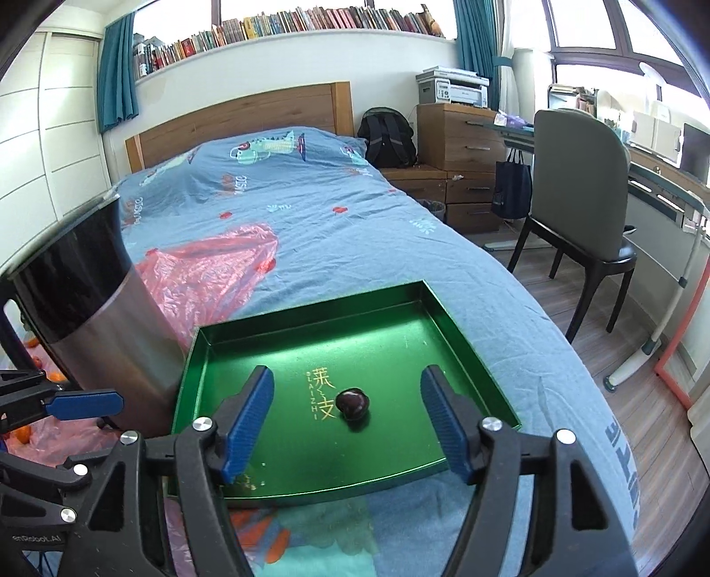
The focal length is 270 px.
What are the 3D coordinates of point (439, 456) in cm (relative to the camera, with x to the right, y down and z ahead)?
(7.9, 13.5, 19.4)

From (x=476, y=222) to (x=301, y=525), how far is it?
72.38 inches

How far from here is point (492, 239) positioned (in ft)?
5.123

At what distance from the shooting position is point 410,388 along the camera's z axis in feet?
0.831

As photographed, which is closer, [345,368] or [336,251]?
[345,368]

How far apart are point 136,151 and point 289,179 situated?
1.319 m

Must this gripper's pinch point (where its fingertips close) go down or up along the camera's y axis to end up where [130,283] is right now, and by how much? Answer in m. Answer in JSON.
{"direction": "up", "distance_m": 0.050}

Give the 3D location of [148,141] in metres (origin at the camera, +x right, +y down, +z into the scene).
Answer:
(-1.340, -1.058, 1.251)

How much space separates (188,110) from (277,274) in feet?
5.549

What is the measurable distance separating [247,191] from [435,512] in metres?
1.141

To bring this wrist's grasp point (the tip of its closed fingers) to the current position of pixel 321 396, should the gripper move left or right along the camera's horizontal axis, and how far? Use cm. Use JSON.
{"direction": "left", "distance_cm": 2.6}

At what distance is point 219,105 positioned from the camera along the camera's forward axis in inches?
49.42

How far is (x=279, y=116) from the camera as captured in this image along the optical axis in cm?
137.3

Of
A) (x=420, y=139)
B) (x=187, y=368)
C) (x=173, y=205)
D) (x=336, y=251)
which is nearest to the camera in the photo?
(x=187, y=368)

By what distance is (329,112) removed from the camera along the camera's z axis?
1.411m

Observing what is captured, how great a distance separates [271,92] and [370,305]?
1649 mm

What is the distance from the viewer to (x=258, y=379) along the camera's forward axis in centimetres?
10.5

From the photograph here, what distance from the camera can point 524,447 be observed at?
0.208 ft

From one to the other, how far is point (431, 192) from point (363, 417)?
5.039 ft

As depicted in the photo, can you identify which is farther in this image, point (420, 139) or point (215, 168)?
point (420, 139)

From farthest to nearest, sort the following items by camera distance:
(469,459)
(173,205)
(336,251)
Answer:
(173,205) → (336,251) → (469,459)

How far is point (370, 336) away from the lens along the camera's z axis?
316mm

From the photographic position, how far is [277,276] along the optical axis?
440 millimetres

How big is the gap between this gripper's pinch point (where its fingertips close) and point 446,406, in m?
0.055

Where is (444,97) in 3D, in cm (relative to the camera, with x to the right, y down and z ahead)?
(59.0, -121.1, 124.0)

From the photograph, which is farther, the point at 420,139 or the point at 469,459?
the point at 420,139

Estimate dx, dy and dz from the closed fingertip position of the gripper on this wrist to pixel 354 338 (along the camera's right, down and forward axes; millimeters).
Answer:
(8, 11, 186)
